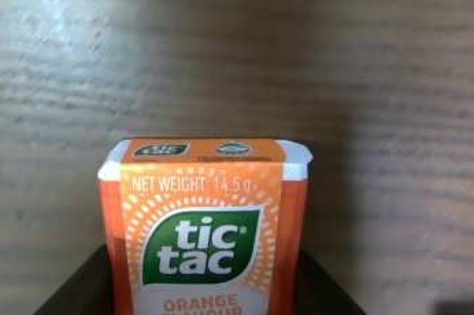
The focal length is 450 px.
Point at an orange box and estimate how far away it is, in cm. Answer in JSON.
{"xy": [202, 196], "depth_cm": 7.8}
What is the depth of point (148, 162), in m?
0.078
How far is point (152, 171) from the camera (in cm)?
7.7
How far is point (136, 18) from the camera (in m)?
0.087
